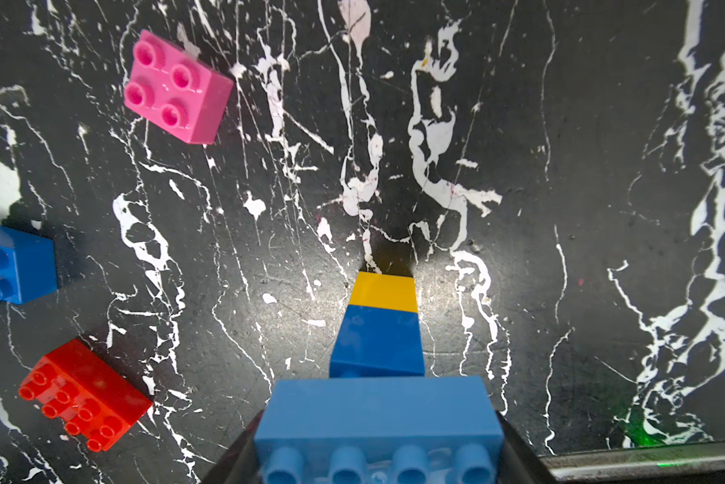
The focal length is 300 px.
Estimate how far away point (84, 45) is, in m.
0.147
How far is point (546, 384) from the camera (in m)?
0.187
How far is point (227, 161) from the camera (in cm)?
15.9
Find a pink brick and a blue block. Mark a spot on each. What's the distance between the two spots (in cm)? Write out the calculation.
Pink brick: pixel (178, 93), depth ≈ 13.3 cm
Blue block: pixel (379, 346), depth ≈ 11.5 cm
Offset across the image ≈ 13.4 cm
Depth offset = 13.3 - 11.5 = 1.8 cm
Distance = √(offset across the image² + depth offset²) = √(13.4² + 1.8²) = 13.5 cm
